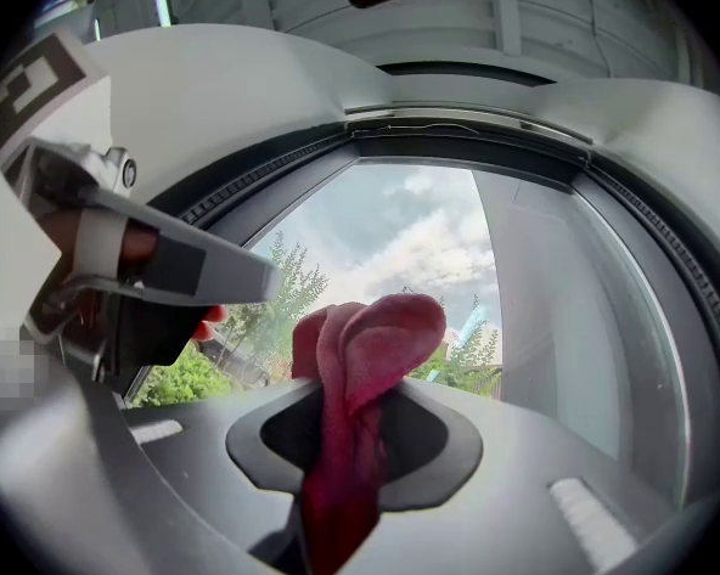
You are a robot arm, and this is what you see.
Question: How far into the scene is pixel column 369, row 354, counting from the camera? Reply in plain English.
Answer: The range from the camera to pixel column 369, row 354 is 83 millimeters.

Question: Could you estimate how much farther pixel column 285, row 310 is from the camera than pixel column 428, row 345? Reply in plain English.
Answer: The camera's distance to pixel column 285, row 310 is greater than its distance to pixel column 428, row 345 by 2859 millimeters.

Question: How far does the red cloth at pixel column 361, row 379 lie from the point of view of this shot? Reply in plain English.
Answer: The red cloth at pixel column 361, row 379 lies at roughly 77 millimeters from the camera.

